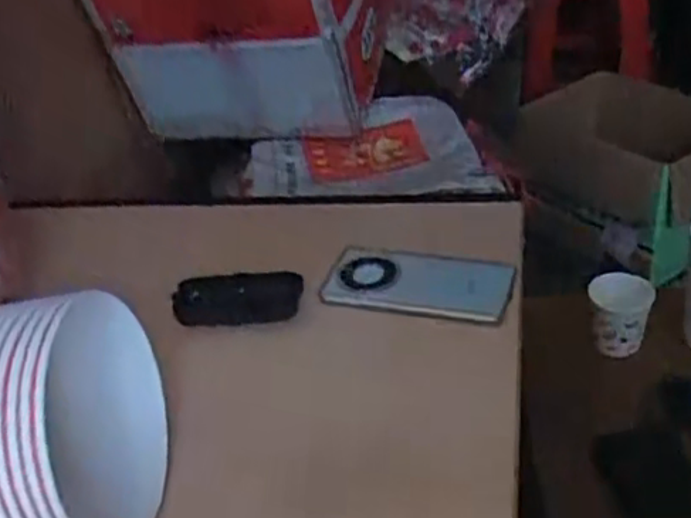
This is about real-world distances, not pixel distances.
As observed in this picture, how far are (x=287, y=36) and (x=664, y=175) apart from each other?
3.020 ft

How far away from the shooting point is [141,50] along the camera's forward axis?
128.2cm

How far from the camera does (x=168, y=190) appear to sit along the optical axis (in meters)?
1.321

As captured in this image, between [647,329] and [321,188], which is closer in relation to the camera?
[647,329]

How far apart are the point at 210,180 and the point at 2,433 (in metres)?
0.868

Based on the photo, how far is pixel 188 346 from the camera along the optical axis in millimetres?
704

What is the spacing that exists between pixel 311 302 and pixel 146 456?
0.215 m

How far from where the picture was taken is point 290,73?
1.195 m

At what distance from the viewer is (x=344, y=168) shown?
1.252 meters

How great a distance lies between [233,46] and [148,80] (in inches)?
7.33

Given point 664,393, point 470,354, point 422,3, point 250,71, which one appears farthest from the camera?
point 422,3

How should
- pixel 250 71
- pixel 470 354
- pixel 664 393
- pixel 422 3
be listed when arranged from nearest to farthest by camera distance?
pixel 470 354, pixel 664 393, pixel 250 71, pixel 422 3

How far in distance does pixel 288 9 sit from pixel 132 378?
0.651 meters

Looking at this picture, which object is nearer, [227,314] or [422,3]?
[227,314]

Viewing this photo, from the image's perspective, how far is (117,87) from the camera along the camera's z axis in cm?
125.1

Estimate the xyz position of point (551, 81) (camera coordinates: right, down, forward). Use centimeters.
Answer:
(46.2, -39.9, 181.4)

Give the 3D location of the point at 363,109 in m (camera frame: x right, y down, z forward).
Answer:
(0.030, -0.237, 1.299)

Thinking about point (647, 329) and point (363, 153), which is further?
point (363, 153)

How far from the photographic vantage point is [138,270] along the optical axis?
2.933ft

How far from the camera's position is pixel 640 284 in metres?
0.887

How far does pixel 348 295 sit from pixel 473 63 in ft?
2.748

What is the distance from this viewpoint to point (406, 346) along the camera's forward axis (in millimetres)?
691

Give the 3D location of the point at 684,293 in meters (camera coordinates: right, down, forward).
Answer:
(0.367, 0.037, 0.869)
